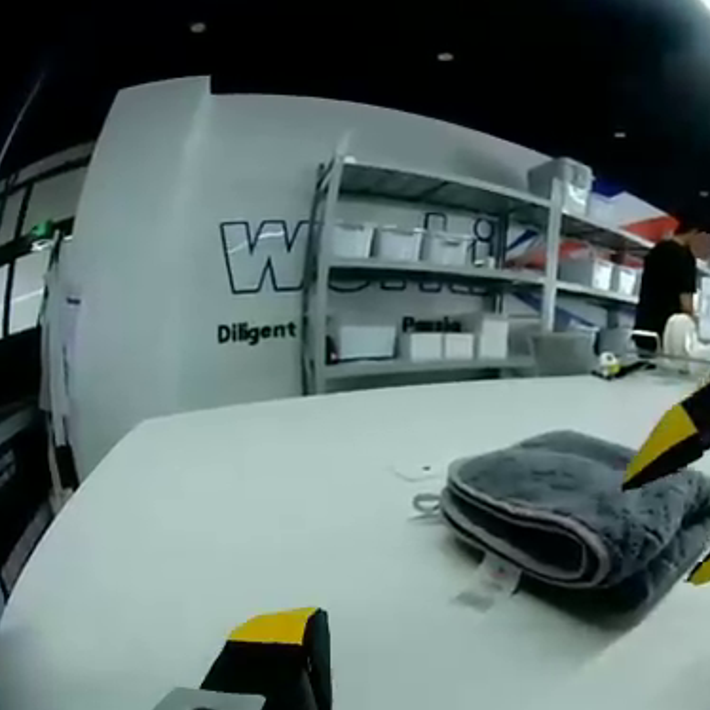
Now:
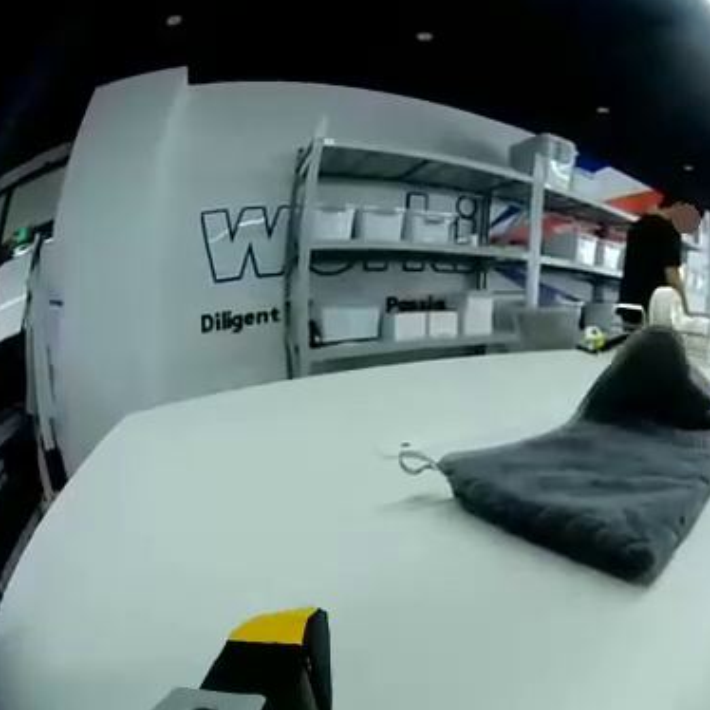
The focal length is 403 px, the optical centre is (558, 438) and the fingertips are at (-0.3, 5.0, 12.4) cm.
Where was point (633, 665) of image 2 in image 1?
[630, 676]
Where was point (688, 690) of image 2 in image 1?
[684, 699]
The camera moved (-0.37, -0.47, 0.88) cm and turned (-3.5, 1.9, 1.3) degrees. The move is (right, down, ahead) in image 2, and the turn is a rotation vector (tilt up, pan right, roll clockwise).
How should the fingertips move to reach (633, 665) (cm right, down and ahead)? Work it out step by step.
Match in image 1: (630, 676)
Lens distortion: too large to triangulate
Estimated depth ~ 16.2 cm
Right of the camera ~ 3.5 cm
Down from the camera ~ 10.4 cm
Offset = (right, down, depth) - fingertips = (3.5, 10.4, 16.2) - (-0.3, 5.0, 12.4) = (3.8, 5.4, 3.8) cm
Is that point where the fingertips would close? no
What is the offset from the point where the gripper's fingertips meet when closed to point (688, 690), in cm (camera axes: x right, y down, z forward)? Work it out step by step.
Match in image 1: (684, 699)
Lens distortion: too large to triangulate
Estimated depth ~ 14.6 cm
Right of the camera ~ 5.7 cm
Down from the camera ~ 11.1 cm
Offset = (right, down, depth) - fingertips = (5.7, 11.1, 14.6) - (-0.3, 5.0, 12.4) = (6.0, 6.1, 2.2) cm
Is that point where the fingertips would close? no
